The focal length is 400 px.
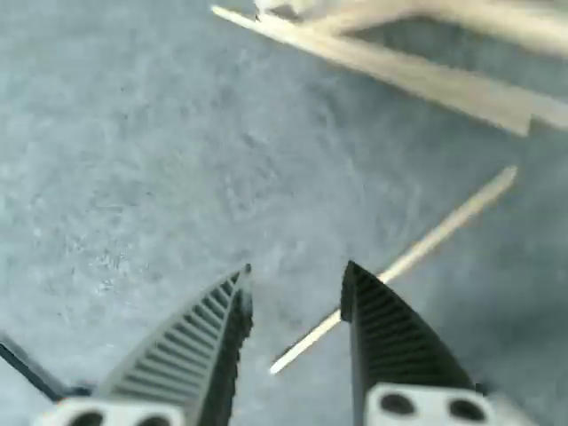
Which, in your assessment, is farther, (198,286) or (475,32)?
(198,286)

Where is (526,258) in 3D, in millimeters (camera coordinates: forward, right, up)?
(235, 143, -26)

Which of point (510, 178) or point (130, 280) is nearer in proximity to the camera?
point (510, 178)

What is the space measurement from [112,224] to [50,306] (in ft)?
0.259

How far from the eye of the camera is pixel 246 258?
259 mm

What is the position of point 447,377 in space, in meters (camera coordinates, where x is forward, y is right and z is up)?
(0.080, 0.033, -0.033)

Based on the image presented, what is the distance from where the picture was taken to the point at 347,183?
0.243 metres

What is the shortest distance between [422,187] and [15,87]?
0.891 ft

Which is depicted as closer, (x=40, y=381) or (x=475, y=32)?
(x=475, y=32)

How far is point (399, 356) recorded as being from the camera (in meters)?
0.087

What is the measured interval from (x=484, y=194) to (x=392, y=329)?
16.9cm

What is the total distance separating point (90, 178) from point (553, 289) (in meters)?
0.295

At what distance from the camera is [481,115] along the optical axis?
0.227 metres

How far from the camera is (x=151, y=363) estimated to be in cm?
8.7

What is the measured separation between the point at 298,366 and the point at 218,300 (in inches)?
6.74

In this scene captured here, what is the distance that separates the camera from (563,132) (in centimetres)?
22.4

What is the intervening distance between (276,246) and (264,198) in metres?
0.032

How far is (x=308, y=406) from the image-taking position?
0.267m

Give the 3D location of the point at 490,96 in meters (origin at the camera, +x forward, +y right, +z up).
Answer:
(0.227, 0.117, 0.067)

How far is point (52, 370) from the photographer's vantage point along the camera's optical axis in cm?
29.2

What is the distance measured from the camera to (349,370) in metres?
0.259
